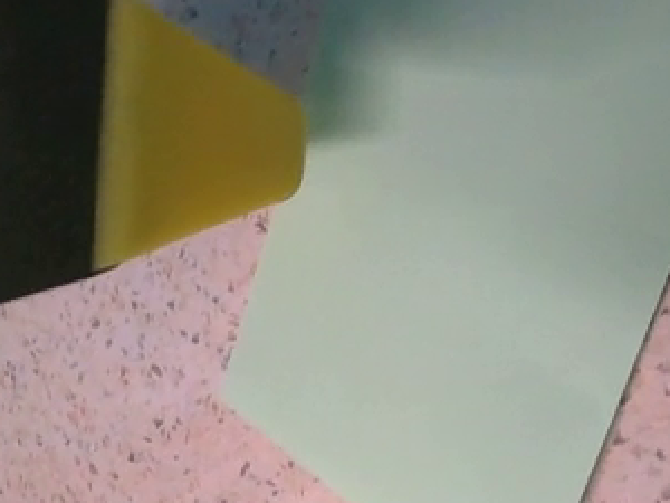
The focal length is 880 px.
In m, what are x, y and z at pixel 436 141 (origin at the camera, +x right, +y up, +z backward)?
(0.021, 0.022, -0.176)

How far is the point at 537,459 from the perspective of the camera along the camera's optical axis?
0.164 meters

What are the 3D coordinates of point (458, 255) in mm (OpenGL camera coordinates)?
(25, -1, -174)

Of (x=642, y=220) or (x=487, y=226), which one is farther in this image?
(x=487, y=226)

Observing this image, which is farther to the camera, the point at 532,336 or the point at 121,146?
the point at 532,336

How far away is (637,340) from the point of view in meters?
0.147

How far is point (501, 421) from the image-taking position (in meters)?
0.169

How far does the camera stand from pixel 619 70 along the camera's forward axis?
0.481ft

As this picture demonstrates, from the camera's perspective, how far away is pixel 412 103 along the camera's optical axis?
0.180 meters

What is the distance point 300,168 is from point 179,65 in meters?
0.029

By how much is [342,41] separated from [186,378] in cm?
10.0

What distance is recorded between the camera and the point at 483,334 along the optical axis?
0.171m

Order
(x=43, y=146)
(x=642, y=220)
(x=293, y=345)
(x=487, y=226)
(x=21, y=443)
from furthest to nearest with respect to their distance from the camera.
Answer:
1. (x=21, y=443)
2. (x=293, y=345)
3. (x=487, y=226)
4. (x=642, y=220)
5. (x=43, y=146)

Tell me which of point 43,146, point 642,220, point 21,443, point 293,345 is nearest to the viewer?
point 43,146

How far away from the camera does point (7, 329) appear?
30.3cm

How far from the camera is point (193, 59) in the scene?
0.124 metres

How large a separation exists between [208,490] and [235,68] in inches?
5.44

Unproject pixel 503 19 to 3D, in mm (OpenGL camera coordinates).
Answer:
(32, 44, -163)

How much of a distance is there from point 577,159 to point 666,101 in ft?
0.064

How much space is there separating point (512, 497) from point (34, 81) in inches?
4.43

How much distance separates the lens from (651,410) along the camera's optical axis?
0.146 meters

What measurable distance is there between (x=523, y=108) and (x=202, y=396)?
4.70 inches

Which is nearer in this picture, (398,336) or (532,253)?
(532,253)
